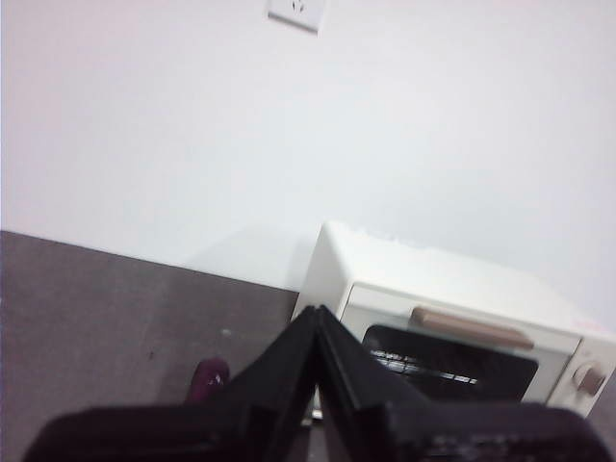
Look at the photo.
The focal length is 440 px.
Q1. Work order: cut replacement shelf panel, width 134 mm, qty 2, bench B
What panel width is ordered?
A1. 134 mm

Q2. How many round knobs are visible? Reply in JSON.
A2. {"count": 1}

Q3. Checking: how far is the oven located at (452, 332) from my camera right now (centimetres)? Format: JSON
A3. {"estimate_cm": 45.8}

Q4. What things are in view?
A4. A white toy oven with a wooden handle and knob, a small dark purple object, a wall plate, and black gripper fingers on a dark surface.

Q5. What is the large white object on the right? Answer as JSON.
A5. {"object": "toy oven"}

